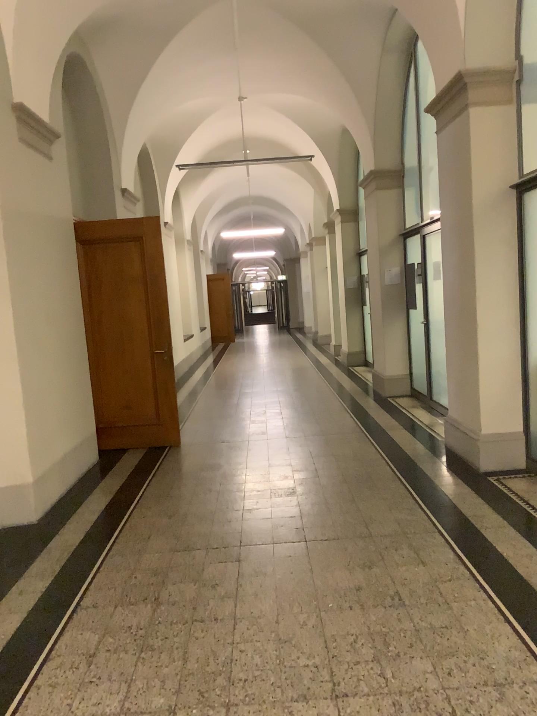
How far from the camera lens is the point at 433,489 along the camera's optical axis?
169 inches

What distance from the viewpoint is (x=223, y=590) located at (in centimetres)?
306

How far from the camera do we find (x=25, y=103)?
450 cm

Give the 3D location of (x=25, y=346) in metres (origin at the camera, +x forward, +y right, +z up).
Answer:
(4.25, -1.74, 0.06)

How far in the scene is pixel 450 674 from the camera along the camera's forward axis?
7.52ft

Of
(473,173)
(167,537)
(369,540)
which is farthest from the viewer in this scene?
(473,173)

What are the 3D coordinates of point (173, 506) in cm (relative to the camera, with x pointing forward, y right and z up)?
(434, -70, -109)

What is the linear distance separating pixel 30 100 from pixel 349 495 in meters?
3.86

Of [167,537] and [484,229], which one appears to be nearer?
[167,537]

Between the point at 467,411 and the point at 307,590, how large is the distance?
2401mm

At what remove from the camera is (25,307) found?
4.28 metres

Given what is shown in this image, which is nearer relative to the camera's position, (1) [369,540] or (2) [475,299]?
(1) [369,540]

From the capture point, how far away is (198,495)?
4.54m

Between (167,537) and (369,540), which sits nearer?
(369,540)

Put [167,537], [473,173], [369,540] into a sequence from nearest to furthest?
[369,540] < [167,537] < [473,173]

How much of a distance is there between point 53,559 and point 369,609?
76.2 inches

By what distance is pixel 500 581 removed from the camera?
2945 mm

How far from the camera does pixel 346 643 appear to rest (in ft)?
8.30

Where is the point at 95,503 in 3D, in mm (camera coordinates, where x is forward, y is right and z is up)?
(4504, -1319, -1116)

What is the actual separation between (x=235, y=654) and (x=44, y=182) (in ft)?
13.1

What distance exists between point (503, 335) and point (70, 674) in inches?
147

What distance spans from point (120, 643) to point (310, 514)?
1.66 meters

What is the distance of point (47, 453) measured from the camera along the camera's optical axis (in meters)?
4.58
